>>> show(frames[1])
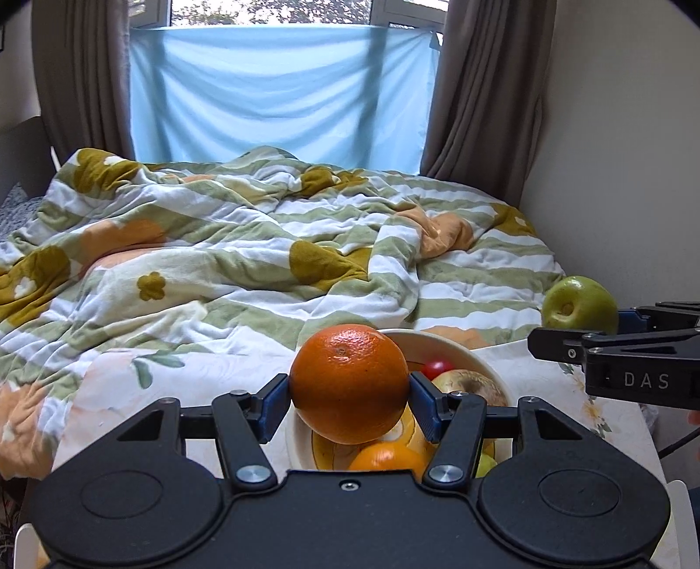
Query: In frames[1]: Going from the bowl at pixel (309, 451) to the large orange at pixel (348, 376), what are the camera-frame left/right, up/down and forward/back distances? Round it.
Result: Right by 3 cm, up by 8 cm, back by 11 cm
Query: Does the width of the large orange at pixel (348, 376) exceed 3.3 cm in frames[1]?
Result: Yes
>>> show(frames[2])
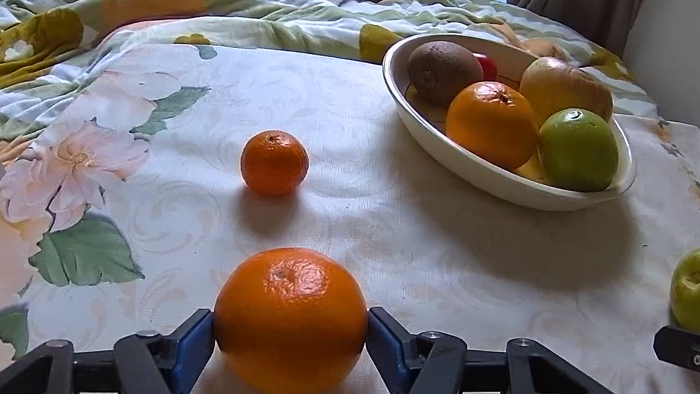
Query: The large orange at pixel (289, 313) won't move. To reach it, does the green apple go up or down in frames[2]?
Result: Down
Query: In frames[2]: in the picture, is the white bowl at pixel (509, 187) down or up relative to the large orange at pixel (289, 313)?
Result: Up
